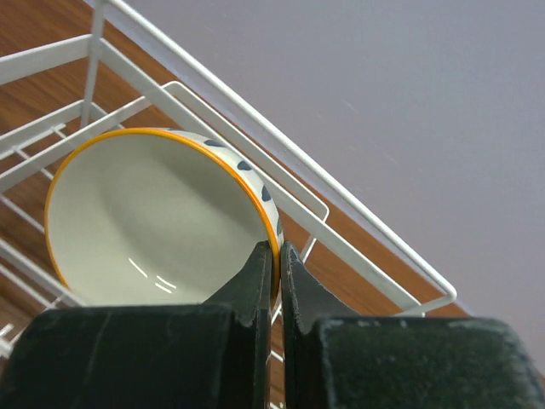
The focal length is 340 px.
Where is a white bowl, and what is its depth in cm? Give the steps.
Pixel: (157, 213)
Opposite edges: (45, 218), (278, 213)
Size in the image = sqrt((278 - 45)**2 + (218 - 213)**2) = 233 px
True size ~ 10.6 cm
Distance = focal length * true size / size in the image = 340 * 10.6 / 233 = 15.5 cm
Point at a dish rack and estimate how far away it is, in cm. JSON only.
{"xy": [65, 53], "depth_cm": 17.8}
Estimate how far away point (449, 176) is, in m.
0.329
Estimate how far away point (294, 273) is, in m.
0.103
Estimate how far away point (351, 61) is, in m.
0.299
